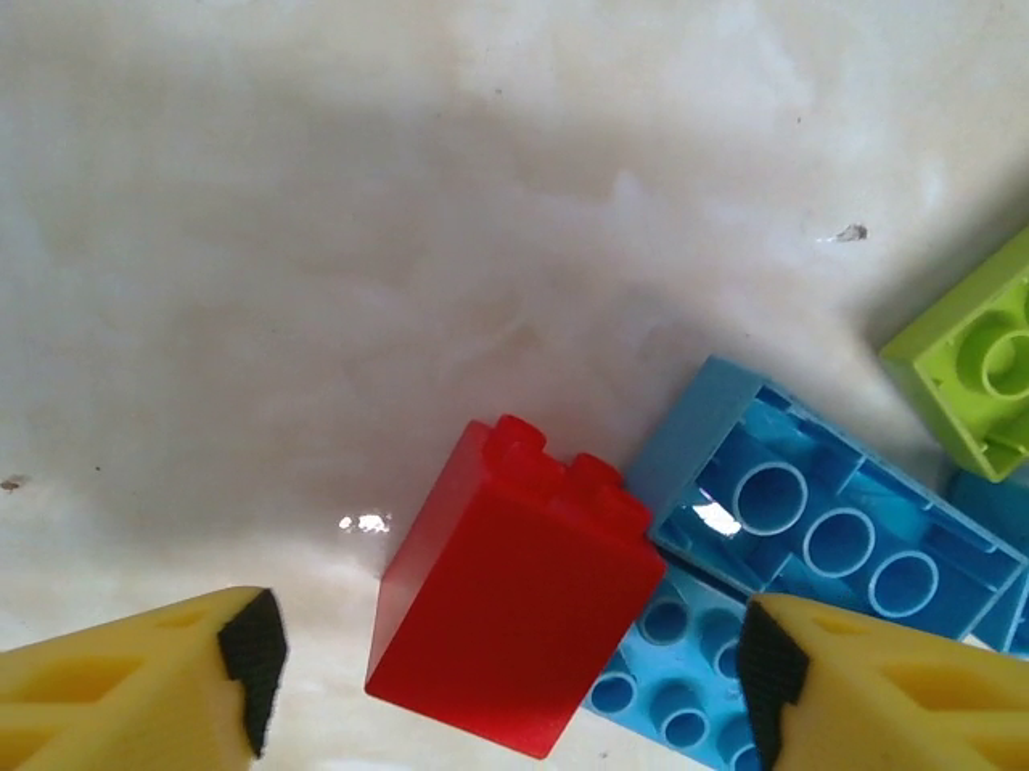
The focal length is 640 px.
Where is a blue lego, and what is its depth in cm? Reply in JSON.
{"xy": [820, 513], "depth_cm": 10.4}
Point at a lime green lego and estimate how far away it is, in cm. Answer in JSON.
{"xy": [973, 360], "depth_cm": 11.3}
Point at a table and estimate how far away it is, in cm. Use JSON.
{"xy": [320, 241], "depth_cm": 10.8}
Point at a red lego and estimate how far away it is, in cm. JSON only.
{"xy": [515, 603], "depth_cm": 9.4}
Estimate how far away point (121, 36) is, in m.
0.097
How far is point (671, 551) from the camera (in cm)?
10.7
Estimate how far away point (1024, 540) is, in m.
0.114
